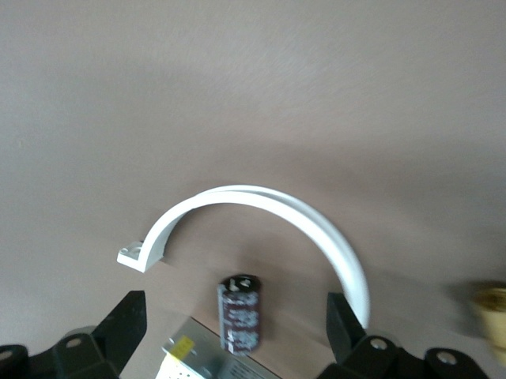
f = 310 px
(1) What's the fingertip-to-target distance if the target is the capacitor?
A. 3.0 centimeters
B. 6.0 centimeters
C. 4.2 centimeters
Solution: C
